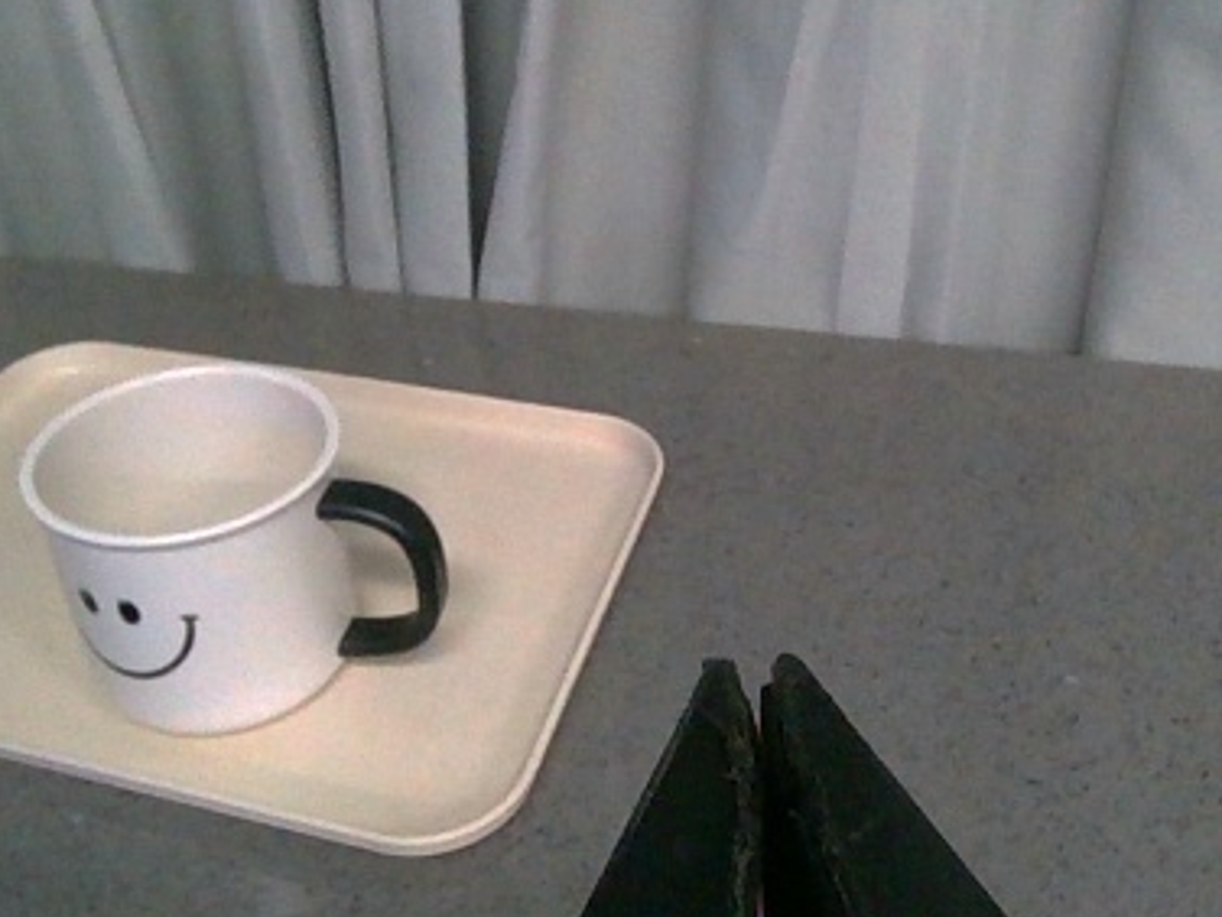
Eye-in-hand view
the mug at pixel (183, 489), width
Roughly 0.088 m.
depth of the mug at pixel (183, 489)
Roughly 0.442 m.
